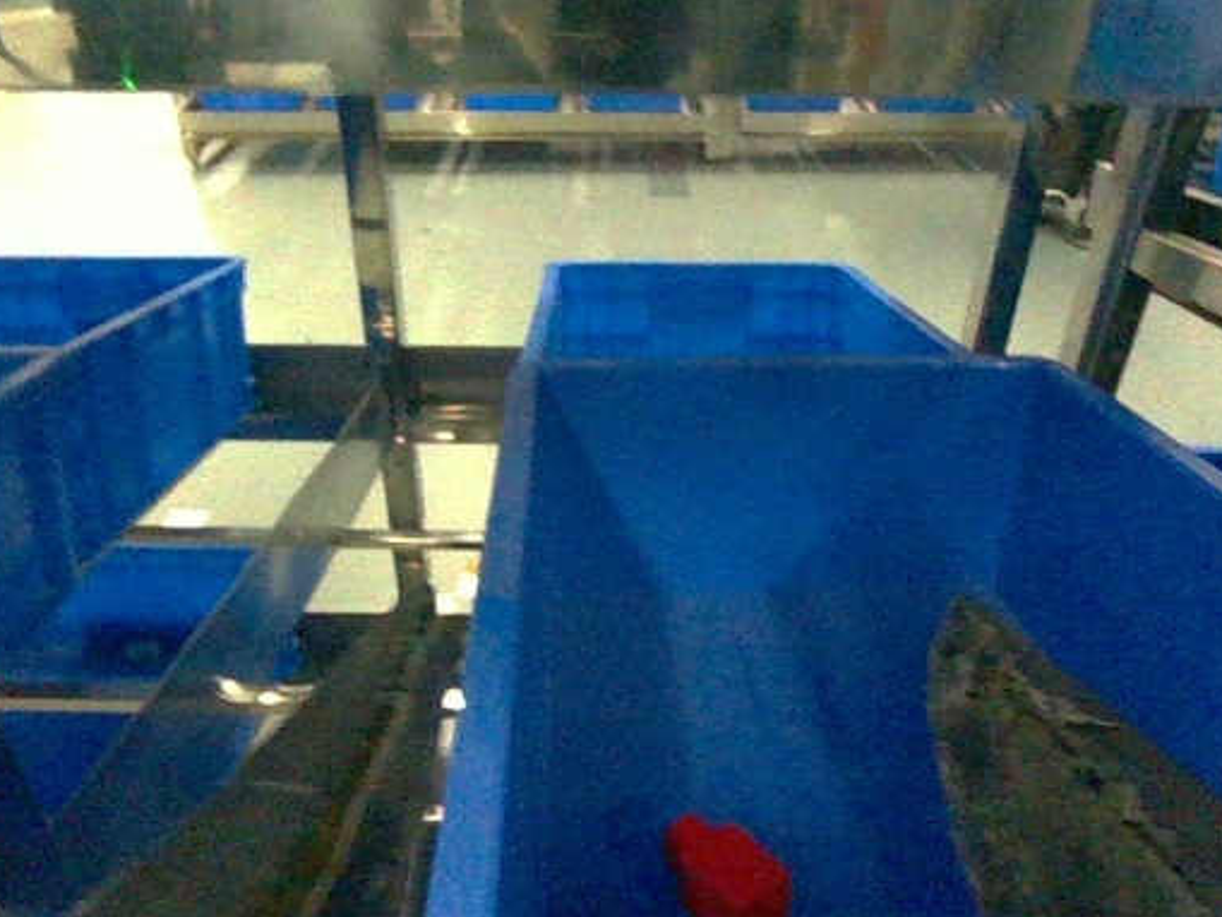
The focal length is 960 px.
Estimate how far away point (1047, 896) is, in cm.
7.8
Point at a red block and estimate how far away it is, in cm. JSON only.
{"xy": [728, 879], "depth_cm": 40.3}
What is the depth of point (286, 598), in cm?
71.2
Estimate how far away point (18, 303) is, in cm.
105.5
